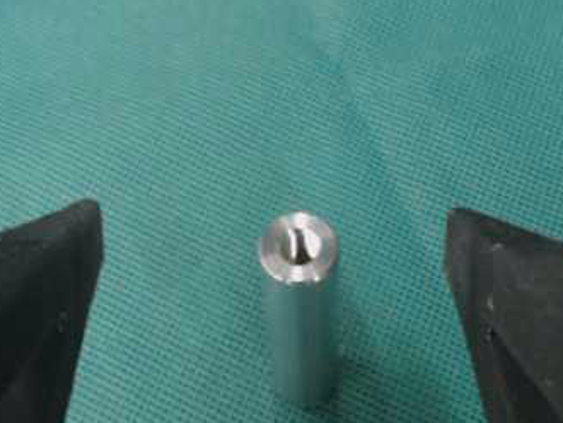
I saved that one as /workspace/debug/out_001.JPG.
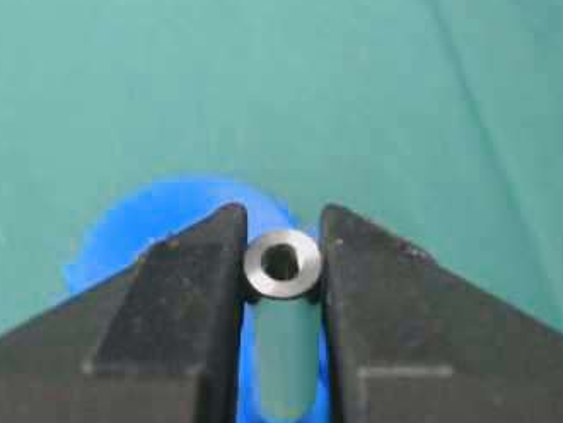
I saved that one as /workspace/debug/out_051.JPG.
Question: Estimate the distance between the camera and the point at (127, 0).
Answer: 33.0 centimetres

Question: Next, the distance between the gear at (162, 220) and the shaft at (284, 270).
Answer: 9.9 centimetres

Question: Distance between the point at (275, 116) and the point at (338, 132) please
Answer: 1.8 centimetres

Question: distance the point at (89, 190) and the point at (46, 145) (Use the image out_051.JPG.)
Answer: 2.0 centimetres

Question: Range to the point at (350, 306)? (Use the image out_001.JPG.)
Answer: 20.7 centimetres

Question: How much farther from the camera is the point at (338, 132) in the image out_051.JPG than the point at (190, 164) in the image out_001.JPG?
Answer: 7.6 centimetres

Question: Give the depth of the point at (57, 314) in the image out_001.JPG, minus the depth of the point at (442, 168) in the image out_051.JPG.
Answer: -15.9 centimetres

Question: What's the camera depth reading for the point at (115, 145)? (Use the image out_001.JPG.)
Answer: 22.8 centimetres

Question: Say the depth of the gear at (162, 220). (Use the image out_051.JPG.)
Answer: 23.9 centimetres

